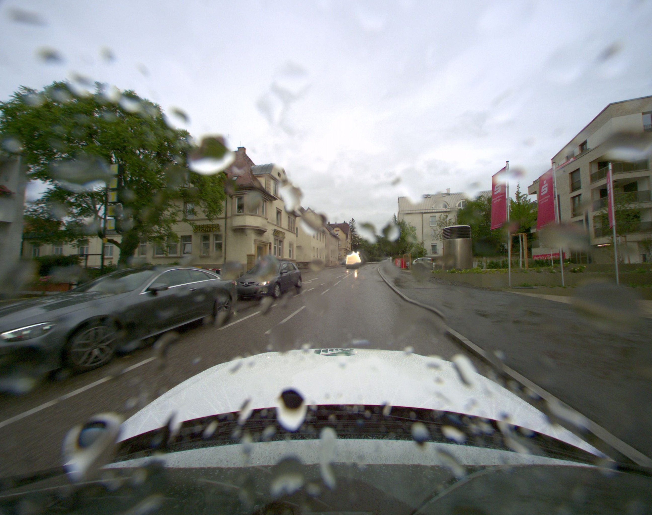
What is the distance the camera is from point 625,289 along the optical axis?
1087cm

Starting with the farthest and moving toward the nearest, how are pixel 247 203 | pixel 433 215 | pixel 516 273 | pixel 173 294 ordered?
pixel 433 215, pixel 247 203, pixel 516 273, pixel 173 294

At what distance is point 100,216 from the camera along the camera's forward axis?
16500 millimetres

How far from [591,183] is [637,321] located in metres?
30.1

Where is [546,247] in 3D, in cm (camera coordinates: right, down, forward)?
(2933, -113, 3318)

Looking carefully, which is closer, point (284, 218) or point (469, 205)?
point (284, 218)

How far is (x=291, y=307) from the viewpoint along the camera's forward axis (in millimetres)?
7596

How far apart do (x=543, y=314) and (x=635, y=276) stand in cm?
1160

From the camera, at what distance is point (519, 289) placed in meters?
10.9

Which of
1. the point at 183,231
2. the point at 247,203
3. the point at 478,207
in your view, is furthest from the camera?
the point at 478,207

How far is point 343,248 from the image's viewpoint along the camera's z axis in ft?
244

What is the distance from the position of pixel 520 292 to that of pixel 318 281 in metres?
10.6

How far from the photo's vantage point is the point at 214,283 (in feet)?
19.8

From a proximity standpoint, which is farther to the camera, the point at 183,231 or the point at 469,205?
the point at 469,205

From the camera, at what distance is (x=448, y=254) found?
54.7 feet

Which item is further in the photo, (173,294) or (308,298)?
(308,298)

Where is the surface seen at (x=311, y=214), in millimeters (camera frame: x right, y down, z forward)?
(-4336, -9006, 54119)

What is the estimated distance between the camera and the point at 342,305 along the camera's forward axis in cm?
778

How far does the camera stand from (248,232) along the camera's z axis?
22.2 m

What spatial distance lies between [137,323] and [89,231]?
21160 millimetres

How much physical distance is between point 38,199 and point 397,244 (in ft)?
151

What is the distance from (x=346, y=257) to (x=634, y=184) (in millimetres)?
58023

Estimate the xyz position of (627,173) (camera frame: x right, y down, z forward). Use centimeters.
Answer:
(2747, -754, 2258)
